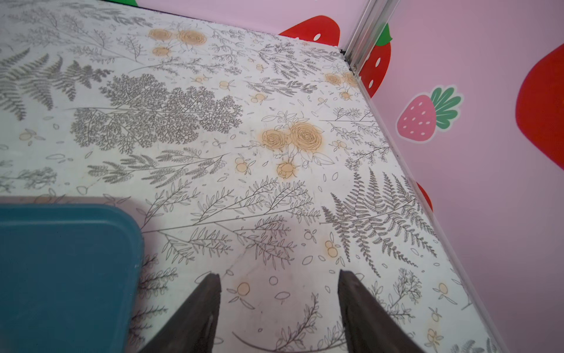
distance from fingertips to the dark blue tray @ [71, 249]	138 millimetres
